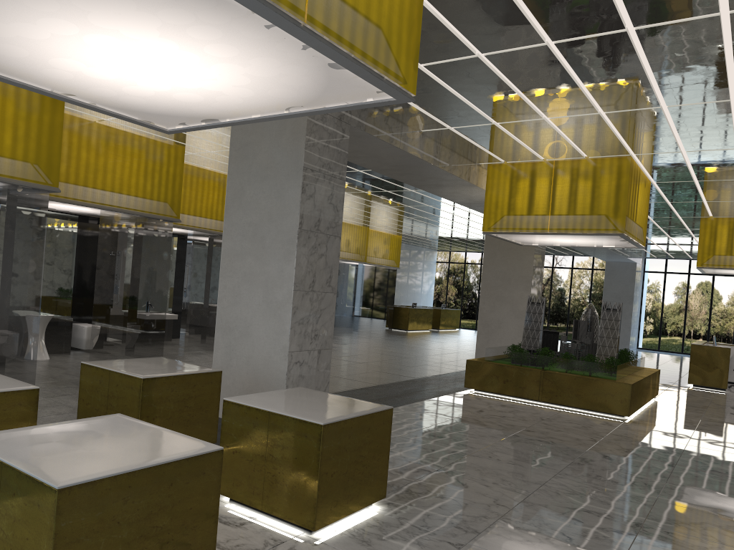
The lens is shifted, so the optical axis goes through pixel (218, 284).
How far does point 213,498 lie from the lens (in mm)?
4749

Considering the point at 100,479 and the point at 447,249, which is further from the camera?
the point at 447,249

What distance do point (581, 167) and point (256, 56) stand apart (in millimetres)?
12661

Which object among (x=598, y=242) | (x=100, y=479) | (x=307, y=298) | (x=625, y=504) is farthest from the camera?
(x=598, y=242)

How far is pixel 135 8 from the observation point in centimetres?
390

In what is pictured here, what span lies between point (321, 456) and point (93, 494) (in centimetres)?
274

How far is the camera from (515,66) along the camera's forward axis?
892 centimetres

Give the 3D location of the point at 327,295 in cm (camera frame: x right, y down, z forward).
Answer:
(190, 19, 1067)

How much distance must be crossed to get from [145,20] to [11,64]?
5.67 ft

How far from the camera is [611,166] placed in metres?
13.8

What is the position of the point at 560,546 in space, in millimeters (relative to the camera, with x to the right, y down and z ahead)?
(3523, 2702, 6309)

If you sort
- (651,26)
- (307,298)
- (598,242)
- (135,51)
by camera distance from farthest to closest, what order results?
1. (598,242)
2. (307,298)
3. (651,26)
4. (135,51)

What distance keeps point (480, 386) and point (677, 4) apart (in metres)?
10.9

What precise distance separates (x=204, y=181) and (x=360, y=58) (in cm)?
1506

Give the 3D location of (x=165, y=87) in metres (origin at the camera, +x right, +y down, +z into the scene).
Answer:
(-0.47, -1.77, 5.52)

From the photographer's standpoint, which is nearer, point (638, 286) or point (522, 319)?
point (522, 319)

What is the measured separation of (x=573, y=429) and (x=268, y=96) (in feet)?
34.6

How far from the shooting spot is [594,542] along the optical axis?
21.3 feet

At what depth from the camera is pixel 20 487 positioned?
393 cm

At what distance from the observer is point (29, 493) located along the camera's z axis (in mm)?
3849

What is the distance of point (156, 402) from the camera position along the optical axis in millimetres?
7847

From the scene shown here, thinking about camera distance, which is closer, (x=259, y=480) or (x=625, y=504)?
(x=259, y=480)

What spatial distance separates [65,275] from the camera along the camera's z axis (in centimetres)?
1661
